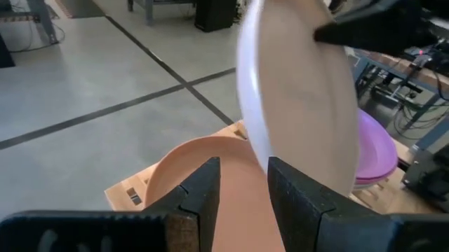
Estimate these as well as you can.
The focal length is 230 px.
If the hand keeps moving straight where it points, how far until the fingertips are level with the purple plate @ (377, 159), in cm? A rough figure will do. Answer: 20 cm
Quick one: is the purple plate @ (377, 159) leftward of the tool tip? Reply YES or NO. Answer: NO
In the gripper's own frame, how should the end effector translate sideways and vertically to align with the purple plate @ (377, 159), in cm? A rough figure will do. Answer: right: 22 cm and down: 10 cm
